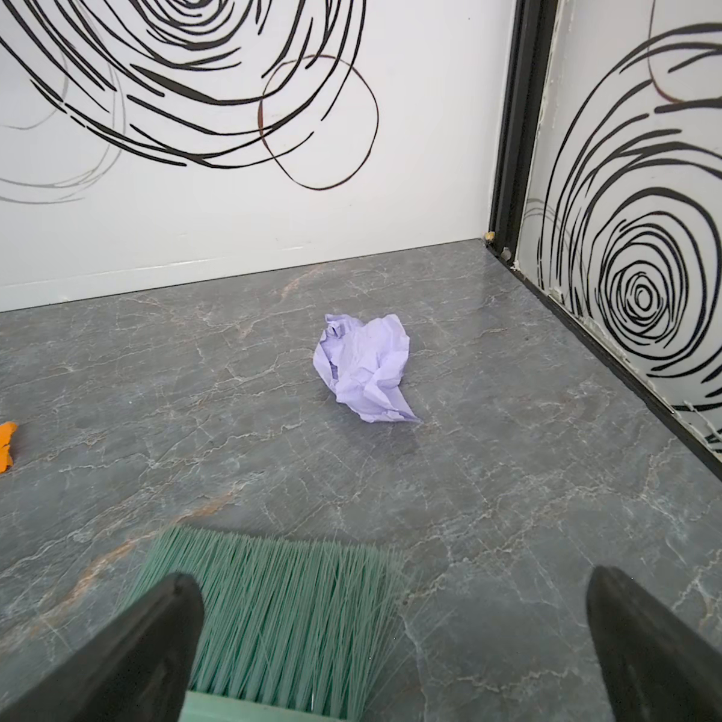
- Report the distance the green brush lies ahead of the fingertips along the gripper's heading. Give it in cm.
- about 6.1 centimeters
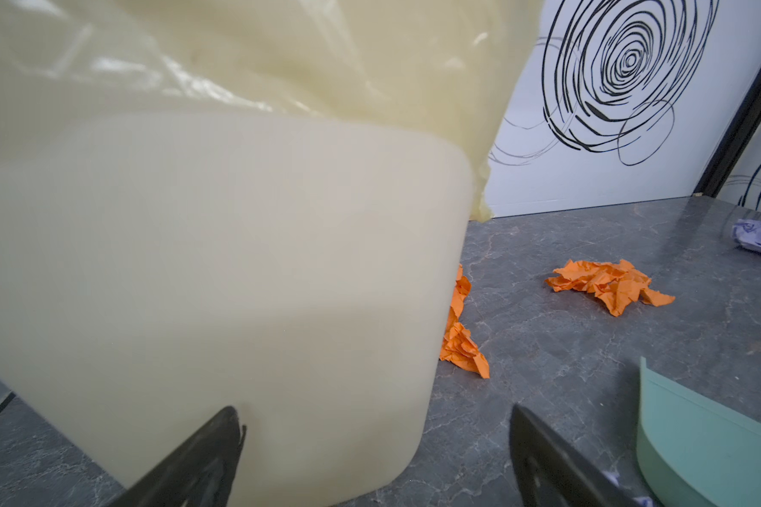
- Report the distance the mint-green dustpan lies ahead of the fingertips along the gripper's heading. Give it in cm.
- about 5.7 centimeters
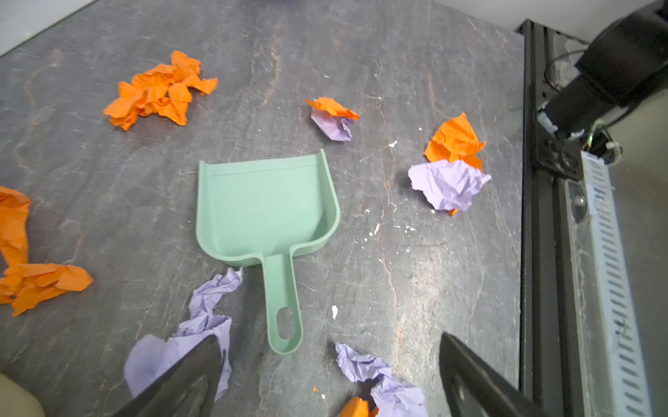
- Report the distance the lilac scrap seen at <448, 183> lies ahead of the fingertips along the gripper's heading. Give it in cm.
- about 20.9 centimeters
